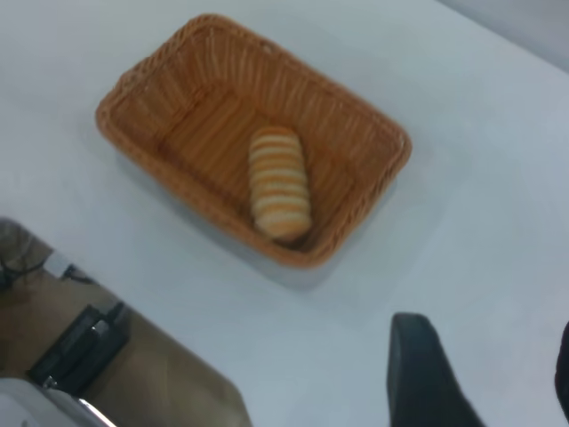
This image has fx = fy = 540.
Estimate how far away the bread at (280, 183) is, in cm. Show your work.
True size ≈ 6.4 cm
Edges: (249, 186), (307, 182)
Size in the image = √((307 - 249)² + (186 - 182)²) = 58 px
Depth = focal length · true size / size in the image = 540 · 6.4 / 58 = 59.6 cm
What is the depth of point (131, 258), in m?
0.60
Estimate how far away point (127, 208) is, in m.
0.62
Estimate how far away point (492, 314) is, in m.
0.59
